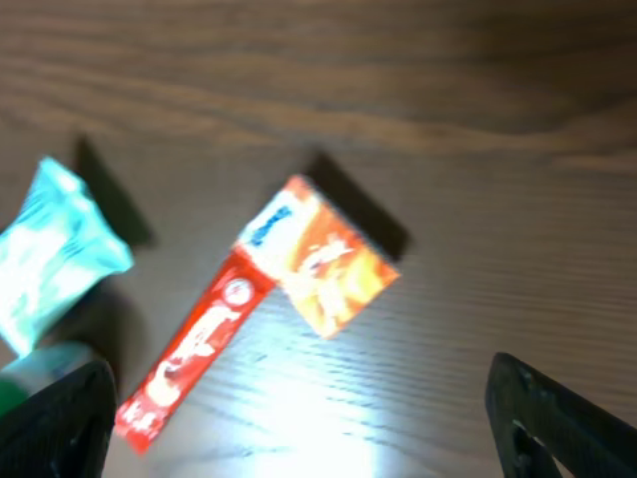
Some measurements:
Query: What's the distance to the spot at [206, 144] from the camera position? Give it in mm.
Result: 254 millimeters from the camera.
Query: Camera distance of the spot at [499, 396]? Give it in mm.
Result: Maybe 93 millimeters.
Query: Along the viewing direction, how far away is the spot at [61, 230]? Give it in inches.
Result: It's 9.8 inches away.
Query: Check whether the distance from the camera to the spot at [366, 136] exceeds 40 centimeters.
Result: no
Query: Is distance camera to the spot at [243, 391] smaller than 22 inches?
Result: yes
